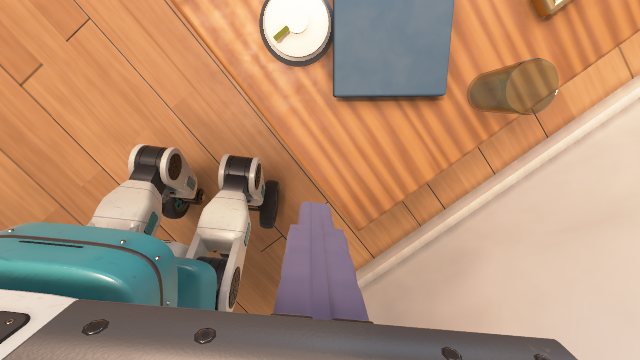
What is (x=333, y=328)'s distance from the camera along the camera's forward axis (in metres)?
0.071

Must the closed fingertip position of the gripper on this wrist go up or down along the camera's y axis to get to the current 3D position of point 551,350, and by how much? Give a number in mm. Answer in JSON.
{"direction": "down", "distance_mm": 17}

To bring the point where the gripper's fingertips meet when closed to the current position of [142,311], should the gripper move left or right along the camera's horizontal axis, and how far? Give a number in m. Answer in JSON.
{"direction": "left", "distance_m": 0.039}

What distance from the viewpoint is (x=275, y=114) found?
0.495 m

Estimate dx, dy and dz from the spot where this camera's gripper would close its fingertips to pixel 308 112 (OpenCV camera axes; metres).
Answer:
(-0.016, -0.148, 0.289)

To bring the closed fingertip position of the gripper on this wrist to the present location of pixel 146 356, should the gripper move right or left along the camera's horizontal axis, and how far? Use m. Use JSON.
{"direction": "left", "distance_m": 0.031}

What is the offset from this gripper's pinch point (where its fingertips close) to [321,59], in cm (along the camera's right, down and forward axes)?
(0.7, -23.3, 26.9)

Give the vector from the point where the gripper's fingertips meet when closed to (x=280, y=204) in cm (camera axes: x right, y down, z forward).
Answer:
(-18.2, 8.8, 111.5)

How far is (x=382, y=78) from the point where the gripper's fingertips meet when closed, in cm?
33.6

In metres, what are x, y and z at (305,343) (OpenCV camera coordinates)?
(-0.003, 0.038, 0.065)

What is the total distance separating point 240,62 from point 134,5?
39.46 inches

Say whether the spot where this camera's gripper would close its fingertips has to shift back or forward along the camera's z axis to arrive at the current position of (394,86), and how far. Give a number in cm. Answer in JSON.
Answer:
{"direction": "forward", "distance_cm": 25.6}

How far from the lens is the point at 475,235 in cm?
114.3

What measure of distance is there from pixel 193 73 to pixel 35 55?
633 millimetres

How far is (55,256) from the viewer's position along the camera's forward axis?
0.355m

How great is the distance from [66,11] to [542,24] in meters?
1.570

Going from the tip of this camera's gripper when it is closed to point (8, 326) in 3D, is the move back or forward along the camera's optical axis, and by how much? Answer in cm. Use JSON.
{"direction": "forward", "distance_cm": 3.1}

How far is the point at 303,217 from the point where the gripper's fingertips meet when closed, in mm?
36

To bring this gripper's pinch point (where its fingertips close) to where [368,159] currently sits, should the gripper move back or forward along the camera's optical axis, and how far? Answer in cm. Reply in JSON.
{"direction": "forward", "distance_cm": 31.3}

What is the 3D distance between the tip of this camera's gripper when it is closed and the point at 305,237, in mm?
64
